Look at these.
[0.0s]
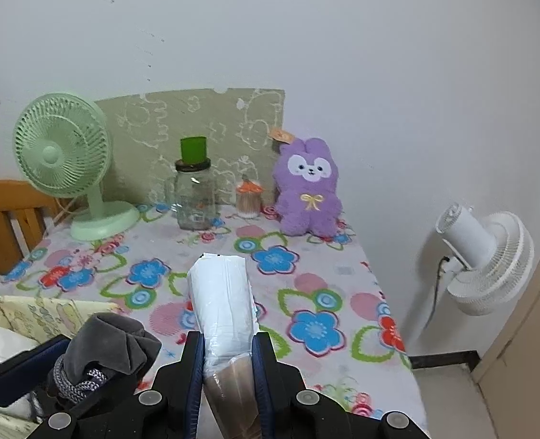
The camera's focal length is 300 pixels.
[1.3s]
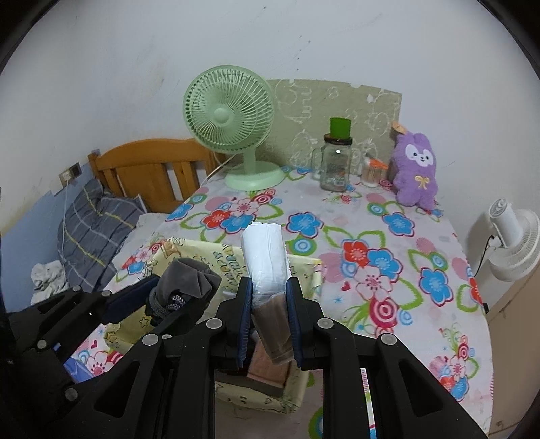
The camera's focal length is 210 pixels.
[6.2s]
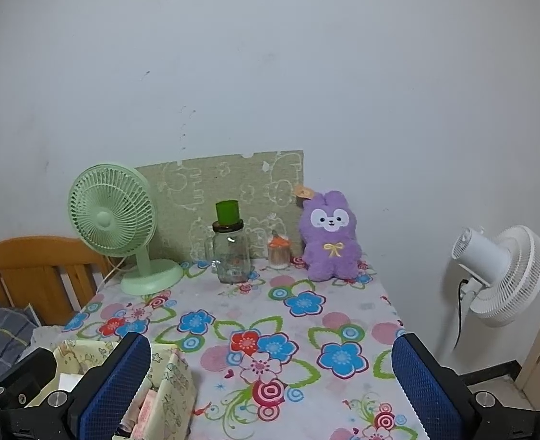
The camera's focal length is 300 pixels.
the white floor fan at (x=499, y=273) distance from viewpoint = 58.2 centimetres
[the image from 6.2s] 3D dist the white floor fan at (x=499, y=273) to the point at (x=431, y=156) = 36.1 centimetres
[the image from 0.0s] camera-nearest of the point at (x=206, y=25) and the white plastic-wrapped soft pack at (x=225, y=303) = The white plastic-wrapped soft pack at (x=225, y=303)
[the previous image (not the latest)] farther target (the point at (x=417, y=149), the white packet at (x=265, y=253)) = The point at (x=417, y=149)
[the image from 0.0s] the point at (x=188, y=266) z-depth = 48.3 centimetres
